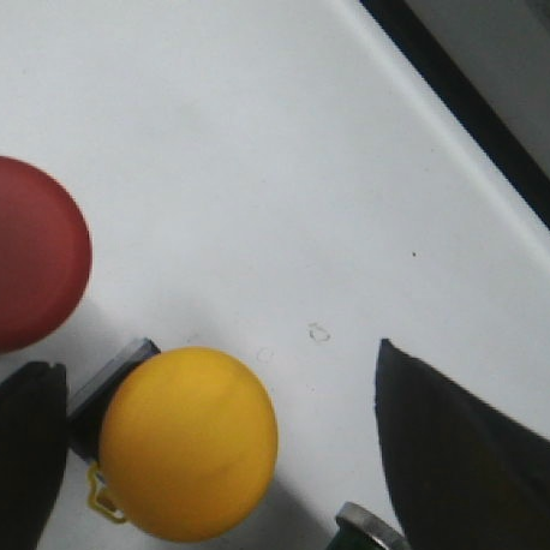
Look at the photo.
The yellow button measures 4 cm across.
